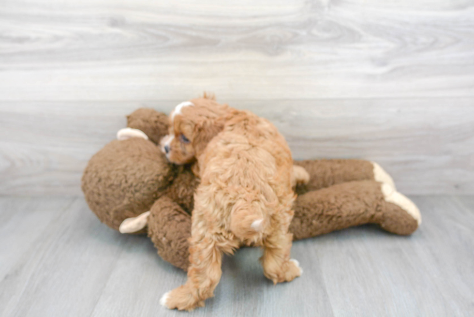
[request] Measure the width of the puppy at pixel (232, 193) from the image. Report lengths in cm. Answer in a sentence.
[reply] The puppy at pixel (232, 193) has a width of 14.6 centimetres.
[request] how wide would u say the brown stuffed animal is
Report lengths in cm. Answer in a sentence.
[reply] The brown stuffed animal measures 23.9 centimetres across.
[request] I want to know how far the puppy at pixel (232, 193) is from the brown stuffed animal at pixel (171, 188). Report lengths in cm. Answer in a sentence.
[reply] The Euclidean distance from the puppy at pixel (232, 193) to the brown stuffed animal at pixel (171, 188) measures 16.7 centimetres.
